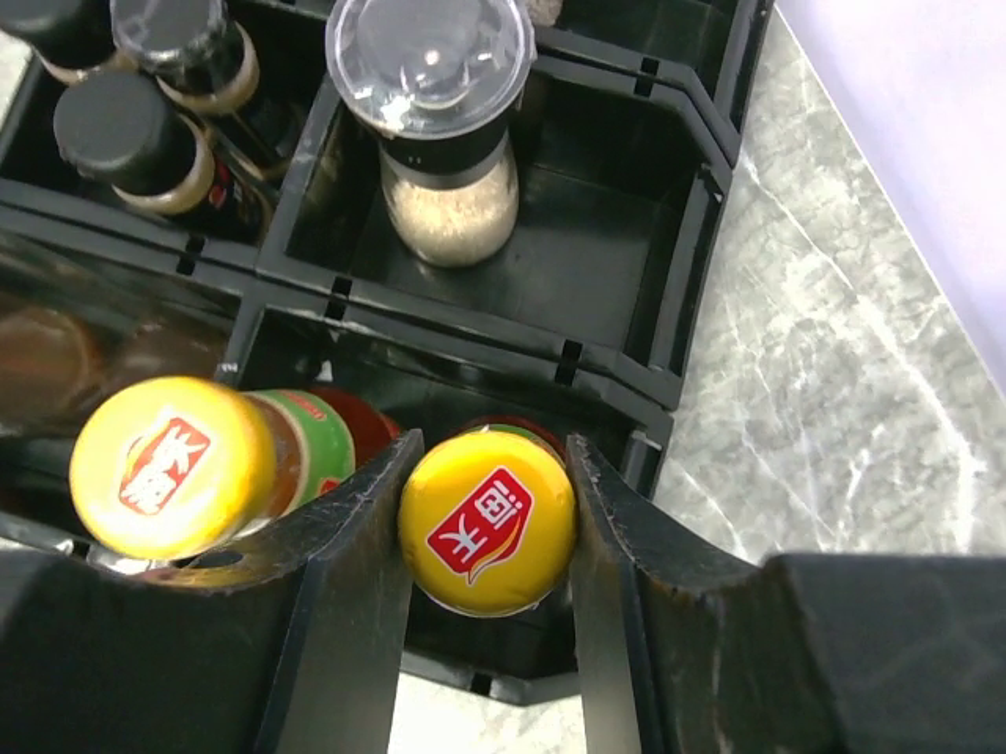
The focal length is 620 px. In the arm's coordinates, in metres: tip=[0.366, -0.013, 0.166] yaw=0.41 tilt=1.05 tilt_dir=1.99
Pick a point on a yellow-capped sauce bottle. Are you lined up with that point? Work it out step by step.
Yellow-capped sauce bottle: pixel (489, 523)
Spot straight below the gripper: (492, 450)
Offset right in the picture ≈ 0.002 m
Offset up in the picture ≈ -0.015 m
Picture right, in the arm's axes = (cos(yaw), sin(yaw)) = (cos(0.41), sin(0.41)) = (0.917, 0.399)
Picture up, in the arm's axes = (-sin(yaw), cos(yaw)) = (-0.399, 0.917)
Move = offset right · picture right + offset up · picture up = 0.002 · (0.917, 0.399) + (-0.015) · (-0.399, 0.917) = (0.008, -0.013) m
Goal = tip + move = (0.366, -0.013) + (0.008, -0.013) = (0.374, -0.026) m
Length of the move = √(0.008² + (-0.013)²) = 0.015 m
Lined up (within 0.02 m)? 0.015 < 0.02, so yes
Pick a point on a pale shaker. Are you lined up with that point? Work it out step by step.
Pale shaker: pixel (428, 95)
Spot straight below the gripper: (492, 450)
Offset right in the picture ≈ -0.021 m
Offset up in the picture ≈ 0.106 m
Picture right, in the arm's axes = (cos(yaw), sin(yaw)) = (cos(0.41), sin(0.41)) = (0.917, 0.399)
Picture up, in the arm's axes = (-sin(yaw), cos(yaw)) = (-0.399, 0.917)
Move = offset right · picture right + offset up · picture up = -0.021 · (0.917, 0.399) + 0.106 · (-0.399, 0.917) = (-0.062, 0.089) m
Goal = tip + move = (0.366, -0.013) + (-0.062, 0.089) = (0.304, 0.076) m
Length of the move = √((-0.062)² + 0.089²) = 0.108 m
Lined up (within 0.02 m)? 0.108 ≥ 0.02, so no
